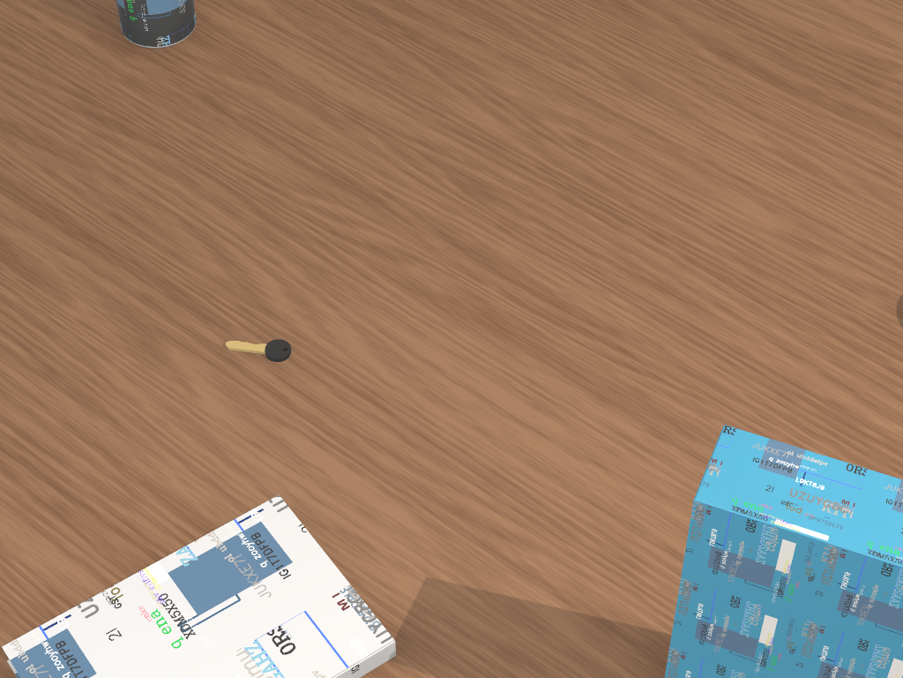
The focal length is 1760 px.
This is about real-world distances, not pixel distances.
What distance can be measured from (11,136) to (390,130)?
31.4 centimetres

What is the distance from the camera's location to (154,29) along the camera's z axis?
1517mm

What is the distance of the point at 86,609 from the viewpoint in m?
1.134

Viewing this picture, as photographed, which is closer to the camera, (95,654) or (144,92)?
(95,654)

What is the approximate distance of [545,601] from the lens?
1.157 m

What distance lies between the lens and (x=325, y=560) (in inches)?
45.59

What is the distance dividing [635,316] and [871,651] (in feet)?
1.347

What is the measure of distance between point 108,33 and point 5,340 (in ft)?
1.190

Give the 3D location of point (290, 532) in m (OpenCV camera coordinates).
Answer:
(-0.107, 0.129, 1.173)

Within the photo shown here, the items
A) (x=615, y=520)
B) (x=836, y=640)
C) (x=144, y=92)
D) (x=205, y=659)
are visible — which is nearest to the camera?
(x=836, y=640)

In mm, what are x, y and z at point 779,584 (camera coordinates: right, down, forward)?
(179, 134, 962)

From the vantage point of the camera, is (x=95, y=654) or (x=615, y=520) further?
(x=615, y=520)

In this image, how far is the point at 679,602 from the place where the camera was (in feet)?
3.320

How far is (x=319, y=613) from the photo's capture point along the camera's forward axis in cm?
113.1

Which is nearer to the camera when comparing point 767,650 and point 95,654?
point 767,650

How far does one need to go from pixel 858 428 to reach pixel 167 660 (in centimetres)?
50.9

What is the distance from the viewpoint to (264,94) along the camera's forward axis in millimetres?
1495

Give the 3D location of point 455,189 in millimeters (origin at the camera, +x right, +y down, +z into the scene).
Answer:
(3, -120, 1417)

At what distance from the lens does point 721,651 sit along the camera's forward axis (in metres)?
1.030

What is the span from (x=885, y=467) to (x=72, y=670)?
568 millimetres

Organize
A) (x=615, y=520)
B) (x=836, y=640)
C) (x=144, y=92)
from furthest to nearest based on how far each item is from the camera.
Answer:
1. (x=144, y=92)
2. (x=615, y=520)
3. (x=836, y=640)

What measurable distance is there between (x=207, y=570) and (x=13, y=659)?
134mm

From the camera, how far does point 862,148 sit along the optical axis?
1.446 m
